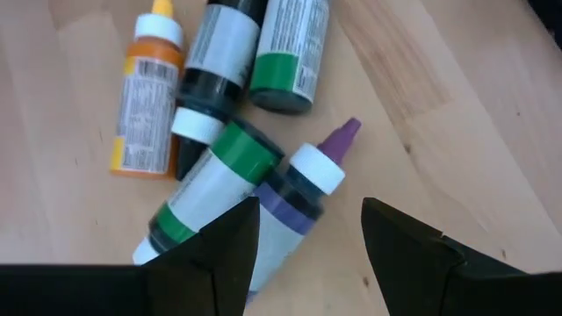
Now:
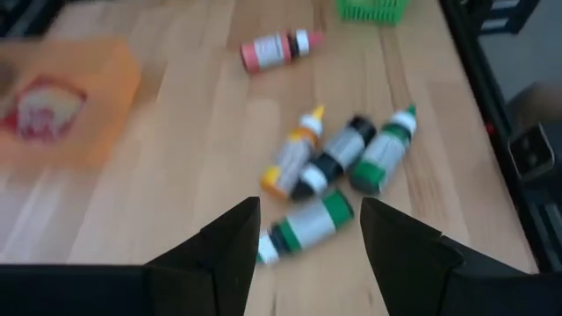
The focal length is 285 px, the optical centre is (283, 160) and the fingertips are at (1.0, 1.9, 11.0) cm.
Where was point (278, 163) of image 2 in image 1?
[123, 126]
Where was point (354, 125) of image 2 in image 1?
[218, 0]
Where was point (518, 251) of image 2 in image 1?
out of view
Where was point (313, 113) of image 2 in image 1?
[153, 9]
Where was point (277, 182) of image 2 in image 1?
[124, 162]
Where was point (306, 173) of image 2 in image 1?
[177, 121]
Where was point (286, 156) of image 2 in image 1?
[126, 110]
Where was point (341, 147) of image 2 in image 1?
[218, 48]
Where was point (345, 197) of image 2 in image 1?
[258, 135]
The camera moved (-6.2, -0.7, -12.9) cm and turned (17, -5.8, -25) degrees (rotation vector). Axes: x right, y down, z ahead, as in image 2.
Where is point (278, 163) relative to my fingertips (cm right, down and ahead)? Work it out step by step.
Match in image 1: (123, 126)
Lens distortion: small
Corrected for the turn = (123, 126) rotated by (-17, 5.8, 25) degrees = (171, 154)
Disparity in x = 171 − 278 = -107 px
Pixels from centre = 171 − 283 = -112 px
Depth = (focal length × move right − pixels from centre × move ahead) / disparity = (285 × (-6.2) − (-112) × (-12.9)) / (-107) = (-1767 − 1444.8) / (-107) = -3211.8 / (-107) = 30.0 cm
Right of the camera = (x − centre x) × depth / focal length = (278 − 283) × 30.0 / 285 = -0.5 cm
Down from the camera = (y − centre y) × depth / focal length = (163 − 160) × 30.0 / 285 = 0.3 cm
From the fingertips = (right, down, depth) − fingertips = (-0.5, 0.3, 30.0) − (1.0, 1.9, 11.0) = (-1.5, -1.6, 19.0) cm
Between the fingers? no
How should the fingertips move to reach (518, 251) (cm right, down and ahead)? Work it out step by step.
Match in image 1: out of view, so can't triangulate
Estimated depth ≈ 26.1 cm
Right of the camera ≈ 21.8 cm
Down from the camera ≈ 8.4 cm
From the fingertips = (right, down, depth) − fingertips = (21.8, 8.4, 26.1) − (1.0, 1.9, 11.0) = (20.8, 6.5, 15.1) cm
Between the fingers? no
